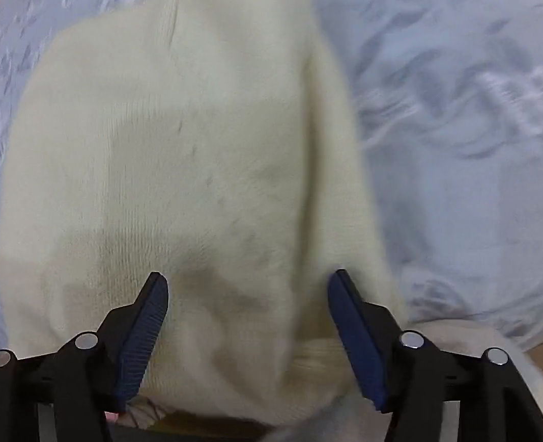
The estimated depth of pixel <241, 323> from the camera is 11.3 centimetres.
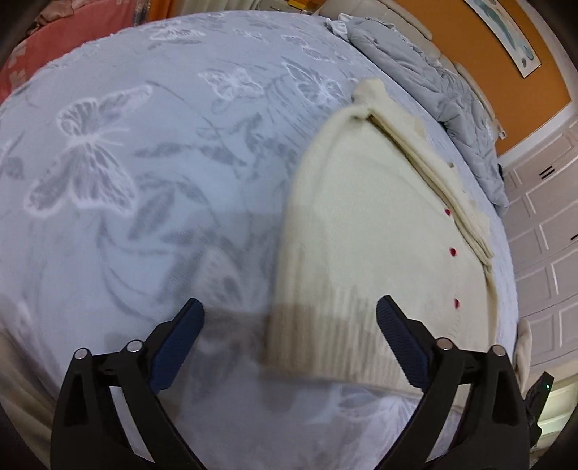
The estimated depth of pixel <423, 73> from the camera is 80.4 centimetres.
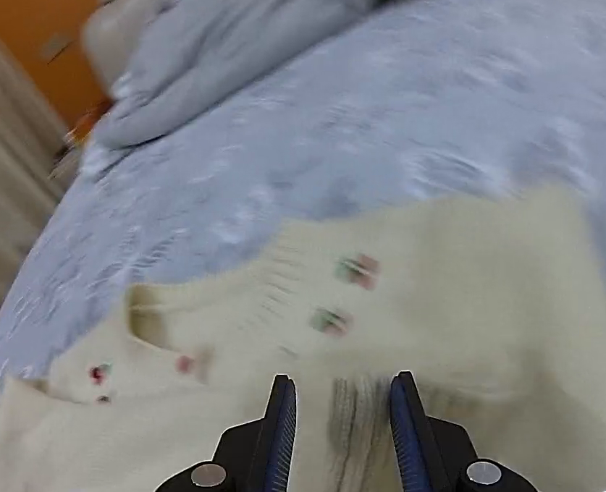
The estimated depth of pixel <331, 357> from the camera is 21.7 centimetres.
